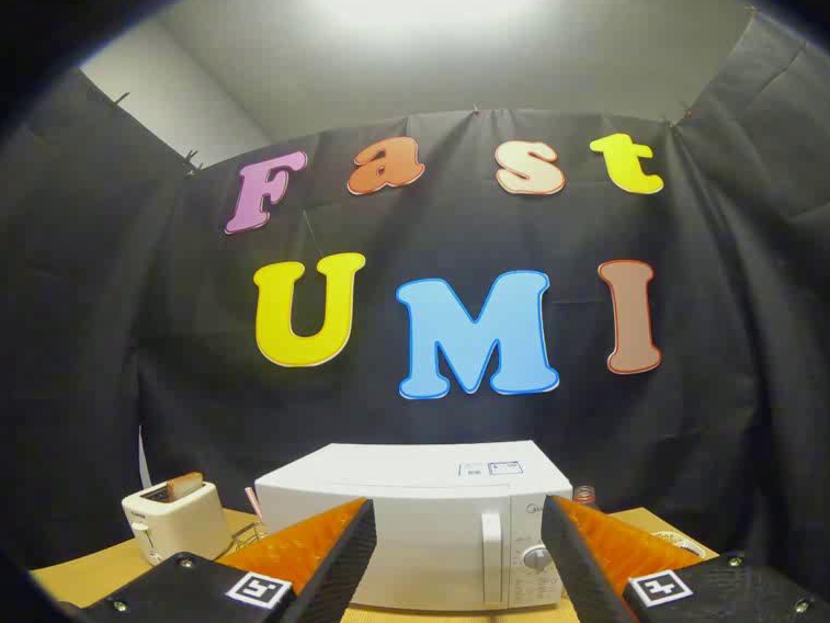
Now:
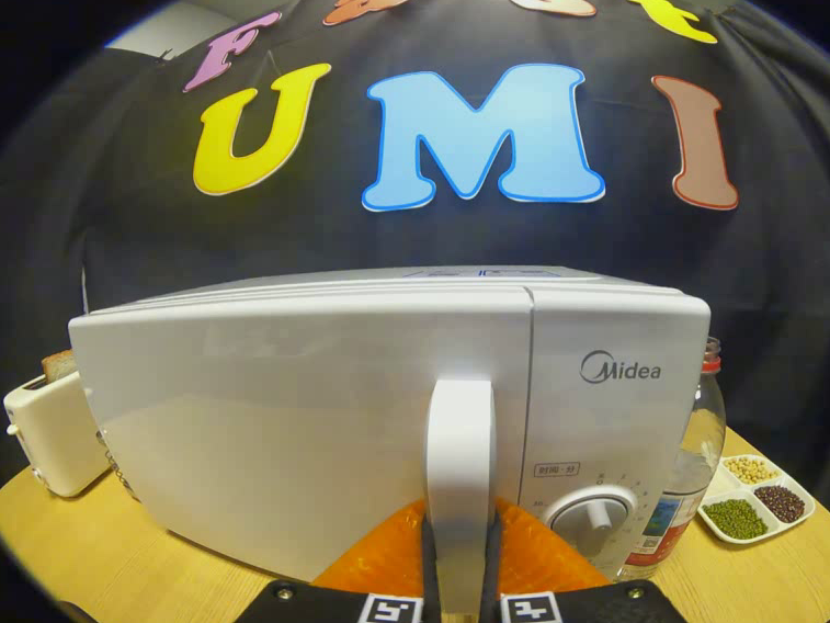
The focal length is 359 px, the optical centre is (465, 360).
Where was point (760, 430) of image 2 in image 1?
[685, 514]
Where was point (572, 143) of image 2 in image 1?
[539, 346]
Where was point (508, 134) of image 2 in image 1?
[496, 343]
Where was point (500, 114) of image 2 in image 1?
[491, 324]
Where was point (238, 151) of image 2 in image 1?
[297, 329]
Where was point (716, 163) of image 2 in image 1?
[643, 332]
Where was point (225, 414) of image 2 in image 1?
[403, 535]
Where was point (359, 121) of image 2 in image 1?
[391, 322]
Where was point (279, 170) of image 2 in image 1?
[335, 357]
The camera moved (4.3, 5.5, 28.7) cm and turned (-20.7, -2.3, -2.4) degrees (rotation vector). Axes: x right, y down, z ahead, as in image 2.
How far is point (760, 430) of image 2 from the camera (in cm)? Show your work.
In image 1: (685, 514)
Lens distortion: too large to triangulate
Depth ≈ 47.2 cm
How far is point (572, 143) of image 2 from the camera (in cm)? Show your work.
In image 1: (539, 346)
Lens distortion: too large to triangulate
Depth ≈ 40.8 cm
